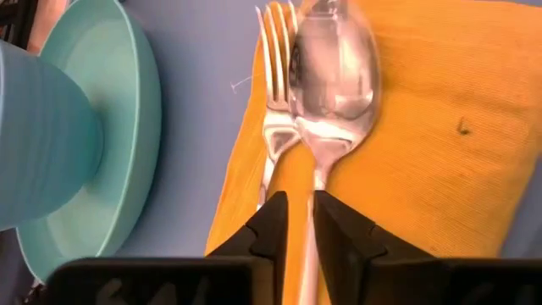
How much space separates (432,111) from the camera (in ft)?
0.348

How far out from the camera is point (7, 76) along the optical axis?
176 mm

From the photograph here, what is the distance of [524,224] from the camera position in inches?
3.40

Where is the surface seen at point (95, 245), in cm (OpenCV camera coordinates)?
(-15.2, 7.9, 23.5)

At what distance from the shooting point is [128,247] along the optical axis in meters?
0.222

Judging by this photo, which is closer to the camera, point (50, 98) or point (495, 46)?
point (495, 46)

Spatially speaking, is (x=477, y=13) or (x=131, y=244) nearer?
(x=477, y=13)

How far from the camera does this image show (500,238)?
90 millimetres

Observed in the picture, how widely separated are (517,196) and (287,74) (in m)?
0.100

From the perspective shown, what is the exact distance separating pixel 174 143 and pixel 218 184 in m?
0.054

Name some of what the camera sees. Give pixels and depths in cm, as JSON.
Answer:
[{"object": "spoon", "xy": [334, 69], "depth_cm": 12.0}, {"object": "fork", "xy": [273, 80], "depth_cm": 13.9}]

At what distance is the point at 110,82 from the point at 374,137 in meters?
0.242

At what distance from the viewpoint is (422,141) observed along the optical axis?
4.21 inches

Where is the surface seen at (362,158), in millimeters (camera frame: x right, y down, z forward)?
(40, 2, 121)

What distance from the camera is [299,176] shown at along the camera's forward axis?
135 mm

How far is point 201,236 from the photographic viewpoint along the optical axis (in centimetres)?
17.7

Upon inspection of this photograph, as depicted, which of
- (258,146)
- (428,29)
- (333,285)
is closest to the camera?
(333,285)

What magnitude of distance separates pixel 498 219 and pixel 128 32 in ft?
0.908
